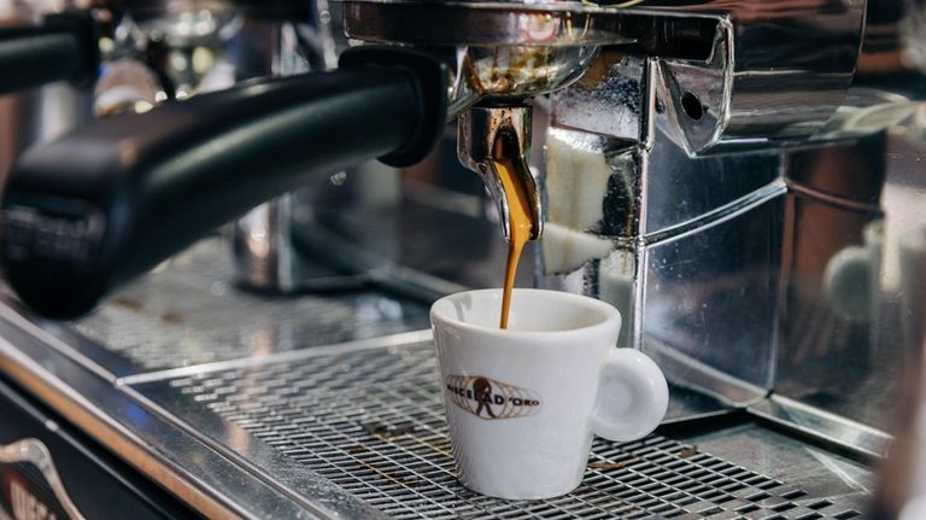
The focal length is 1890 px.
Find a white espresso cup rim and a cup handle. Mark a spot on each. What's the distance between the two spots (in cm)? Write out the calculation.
White espresso cup rim: at (527, 334), depth ≈ 61.2 cm
Cup handle: at (629, 396), depth ≈ 63.6 cm
Offset in the image plane ≈ 4.1 cm
Depth offset = 63.6 - 61.2 = 2.4 cm
Total distance = sqrt(offset in the image plane^2 + depth offset^2) = sqrt(4.1^2 + 2.4^2) = 4.8 cm
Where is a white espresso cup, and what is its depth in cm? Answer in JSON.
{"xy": [537, 387], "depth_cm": 61.9}
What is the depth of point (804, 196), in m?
0.71
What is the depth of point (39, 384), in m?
0.77
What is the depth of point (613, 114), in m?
0.67
